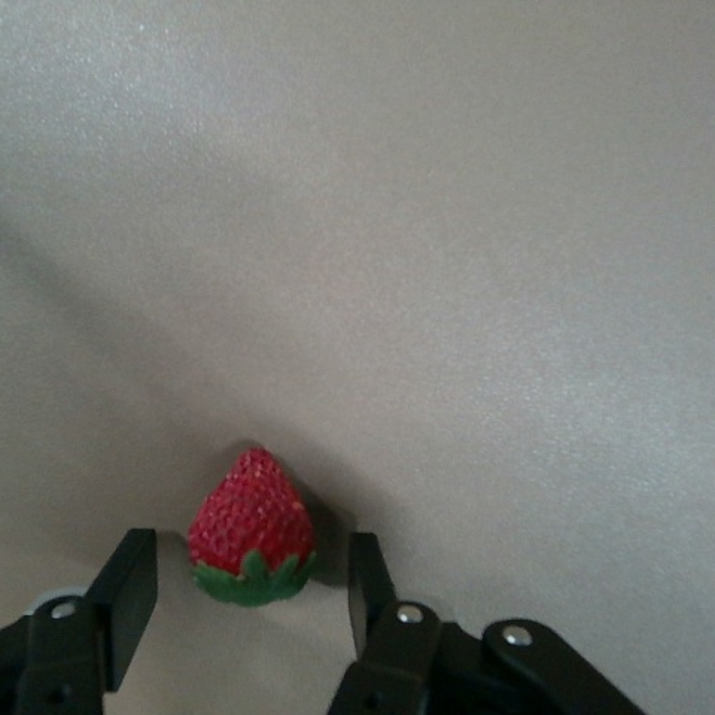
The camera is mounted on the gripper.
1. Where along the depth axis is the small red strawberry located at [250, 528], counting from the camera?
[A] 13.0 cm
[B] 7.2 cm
[A]
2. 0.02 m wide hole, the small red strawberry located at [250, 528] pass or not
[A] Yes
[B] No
[B]
